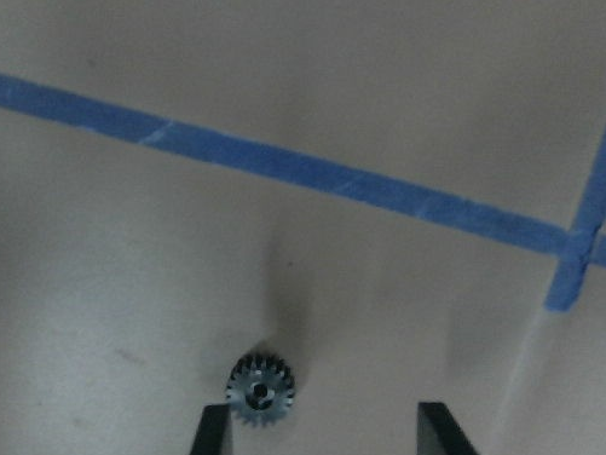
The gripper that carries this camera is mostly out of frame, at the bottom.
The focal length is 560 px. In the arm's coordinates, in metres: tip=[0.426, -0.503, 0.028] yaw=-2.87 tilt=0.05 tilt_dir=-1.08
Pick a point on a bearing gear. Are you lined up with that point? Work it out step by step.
Bearing gear: at (263, 391)
Going straight down, the gripper lands at: (317, 393)
Offset right in the image ~ -0.018 m
Offset up in the image ~ 0.002 m
Image right, in the arm's axes = (cos(yaw), sin(yaw)) = (cos(-2.87), sin(-2.87)) = (-0.963, -0.268)
Image up, in the arm's axes = (-sin(yaw), cos(yaw)) = (0.268, -0.963)
Move = offset right * image right + offset up * image up = -0.018 * (-0.963, -0.268) + 0.002 * (0.268, -0.963) = (0.018, 0.003) m
Target = tip + move = (0.426, -0.503) + (0.018, 0.003) = (0.444, -0.500) m
Length of the move = sqrt(0.018**2 + 0.003**2) = 0.018 m
Lined up (within 0.02 m)? 0.018 < 0.02, so yes
